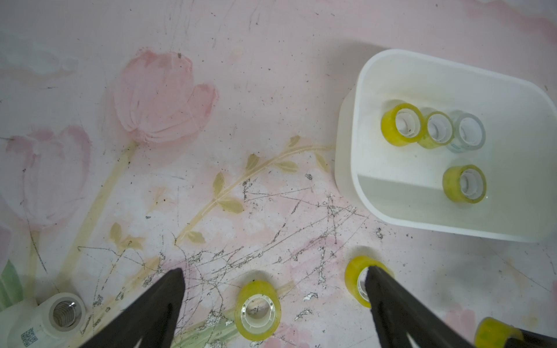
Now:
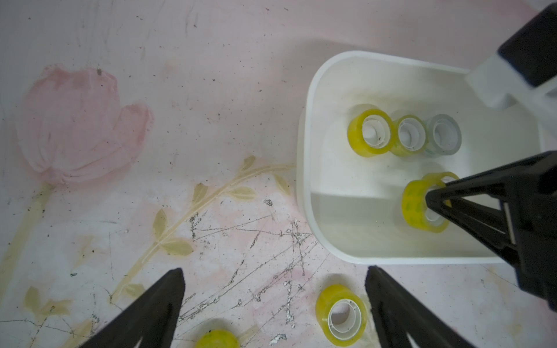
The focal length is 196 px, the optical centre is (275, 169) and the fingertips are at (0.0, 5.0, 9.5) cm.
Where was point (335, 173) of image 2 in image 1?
[368, 157]
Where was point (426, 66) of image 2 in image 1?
[459, 67]
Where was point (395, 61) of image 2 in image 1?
[431, 61]
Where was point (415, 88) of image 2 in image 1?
[446, 86]
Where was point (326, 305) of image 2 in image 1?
[355, 271]
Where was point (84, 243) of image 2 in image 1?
[158, 192]
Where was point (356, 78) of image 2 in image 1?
[394, 74]
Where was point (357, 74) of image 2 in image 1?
[395, 70]
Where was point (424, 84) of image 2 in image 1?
[455, 84]
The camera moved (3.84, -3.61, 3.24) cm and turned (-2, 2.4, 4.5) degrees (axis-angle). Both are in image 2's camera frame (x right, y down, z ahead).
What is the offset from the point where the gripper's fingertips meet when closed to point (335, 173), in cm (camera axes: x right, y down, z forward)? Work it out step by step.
Match in image 1: (368, 157)
Lens distortion: small
Corrected for the turn = (368, 157) rotated by (2, -2.4, -4.5) degrees = (357, 144)
Parallax in y = 144 - 173 = -29 px
Pixels from centre = 144 - 169 = -25 px
Depth = (focal length · move down - pixels from centre · move ahead) / parallax = (196 · (-3.61) - (-25) · 3.24) / (-29) = (-707.56 - (-81)) / (-29) = -626.56 / (-29) = 21.6 cm
Right of the camera = (x - centre x) · depth / focal length = (335 - 275) · 21.6 / 196 = 6.6 cm
Down from the camera = (y - centre y) · depth / focal length = (173 - 169) · 21.6 / 196 = 0.4 cm
From the fingertips = (right, down, depth) - fingertips = (6.6, 0.4, 21.6) - (0.0, 5.0, 9.5) = (6.6, -4.6, 12.1) cm
If I closed now, would that point be between the fingertips? no
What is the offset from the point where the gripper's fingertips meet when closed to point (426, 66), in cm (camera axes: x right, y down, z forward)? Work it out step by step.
Match in image 1: (459, 67)
Lens distortion: small
Corrected for the turn = (459, 67) rotated by (2, -2.4, -4.5) degrees = (439, 48)
Parallax in y = 48 - 66 = -18 px
Pixels from centre = 48 - 169 = -121 px
Depth = (focal length · move down - pixels from centre · move ahead) / parallax = (196 · (-3.61) - (-121) · 3.24) / (-18) = (-707.56 - (-392.04)) / (-18) = -315.52 / (-18) = 17.5 cm
Right of the camera ≈ 13.6 cm
Down from the camera ≈ -8.7 cm
From the fingertips = (right, down, depth) - fingertips = (13.6, -8.7, 17.5) - (0.0, 5.0, 9.5) = (13.6, -13.7, 8.0) cm
If I closed now, would that point be between the fingertips? no
